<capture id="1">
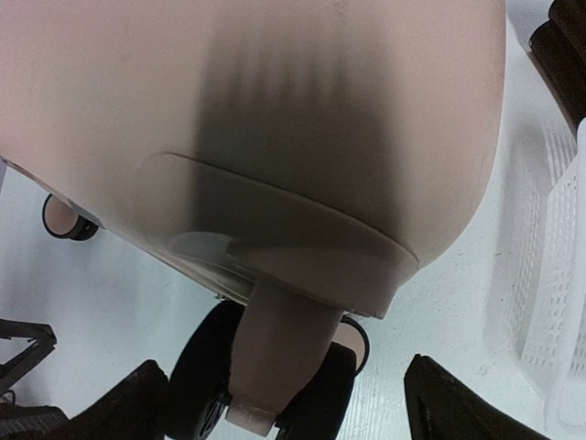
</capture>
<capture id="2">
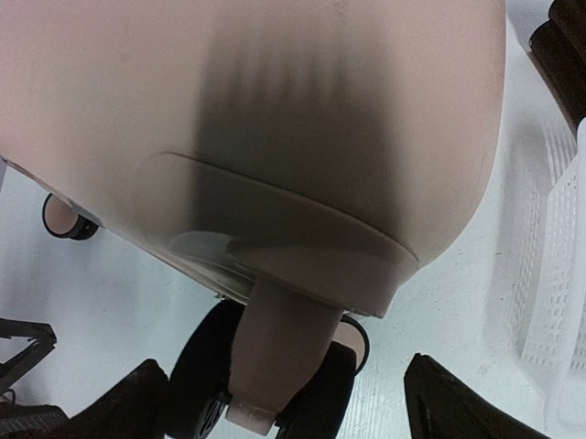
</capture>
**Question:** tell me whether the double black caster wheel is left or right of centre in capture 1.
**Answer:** Left

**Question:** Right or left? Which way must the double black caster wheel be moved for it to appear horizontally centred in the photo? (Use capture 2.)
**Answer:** Right

